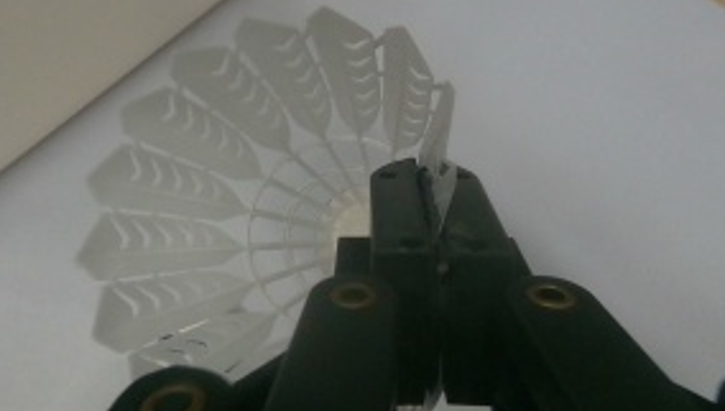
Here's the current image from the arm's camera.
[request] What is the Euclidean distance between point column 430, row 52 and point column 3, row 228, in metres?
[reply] About 0.195 m, straight-line.
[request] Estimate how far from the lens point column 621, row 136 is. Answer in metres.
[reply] Its depth is about 0.244 m.
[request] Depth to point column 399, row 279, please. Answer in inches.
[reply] Approximately 3.2 in.
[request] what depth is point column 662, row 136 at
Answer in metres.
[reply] Point column 662, row 136 sits about 0.245 m away.
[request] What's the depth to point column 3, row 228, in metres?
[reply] 0.219 m.
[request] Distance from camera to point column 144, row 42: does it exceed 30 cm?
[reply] No
